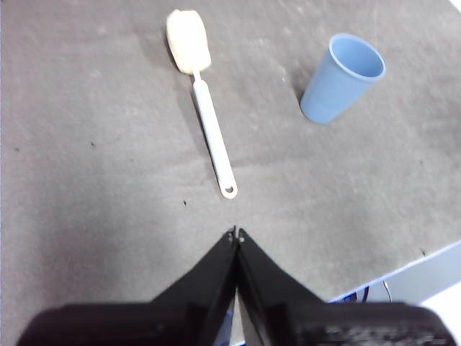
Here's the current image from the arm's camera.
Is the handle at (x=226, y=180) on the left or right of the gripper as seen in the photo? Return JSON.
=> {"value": "left"}
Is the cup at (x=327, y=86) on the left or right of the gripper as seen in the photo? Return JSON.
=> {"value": "right"}
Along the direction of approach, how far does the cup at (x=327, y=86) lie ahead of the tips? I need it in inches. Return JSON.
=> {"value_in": 13.2}
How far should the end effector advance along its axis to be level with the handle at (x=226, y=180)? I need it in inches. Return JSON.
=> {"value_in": 9.5}
